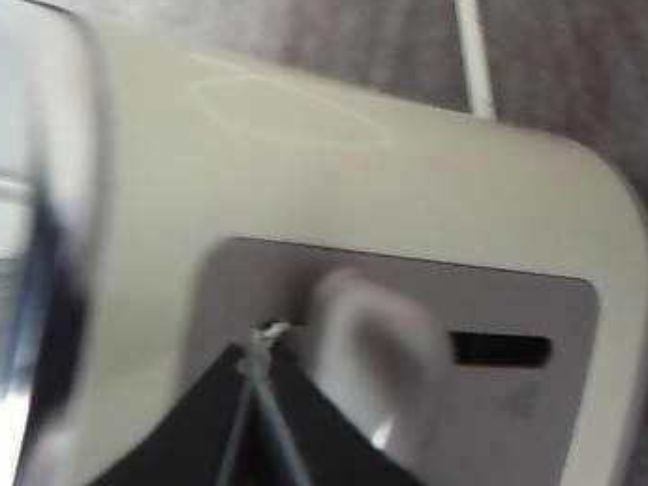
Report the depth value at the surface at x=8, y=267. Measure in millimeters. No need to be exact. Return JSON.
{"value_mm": 139}

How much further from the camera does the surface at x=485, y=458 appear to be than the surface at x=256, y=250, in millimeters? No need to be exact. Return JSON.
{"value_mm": 46}

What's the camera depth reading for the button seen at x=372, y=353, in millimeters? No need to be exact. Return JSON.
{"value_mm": 140}

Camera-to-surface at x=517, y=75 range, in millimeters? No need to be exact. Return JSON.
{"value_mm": 288}

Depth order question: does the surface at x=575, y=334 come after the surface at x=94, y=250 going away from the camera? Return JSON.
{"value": true}

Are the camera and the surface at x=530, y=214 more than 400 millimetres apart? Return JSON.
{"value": false}

